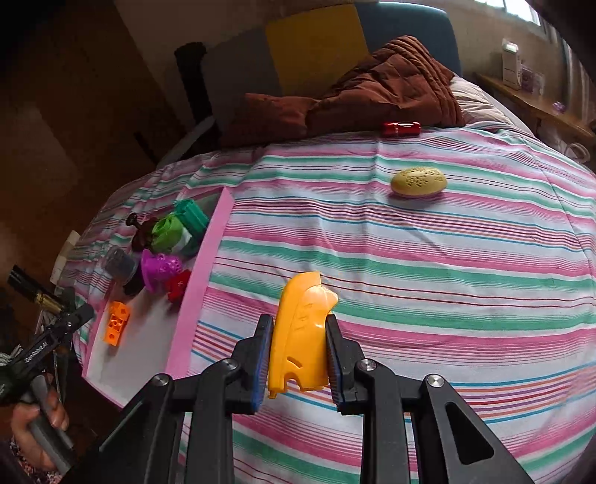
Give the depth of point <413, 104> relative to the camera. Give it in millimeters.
298 millimeters
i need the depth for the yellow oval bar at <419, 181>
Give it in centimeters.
21.9 centimeters
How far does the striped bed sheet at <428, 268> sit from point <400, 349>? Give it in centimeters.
7.9 centimeters
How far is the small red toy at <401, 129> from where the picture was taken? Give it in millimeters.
302 millimeters
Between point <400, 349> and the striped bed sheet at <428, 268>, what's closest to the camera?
point <400, 349>
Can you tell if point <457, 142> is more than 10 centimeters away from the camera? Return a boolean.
true
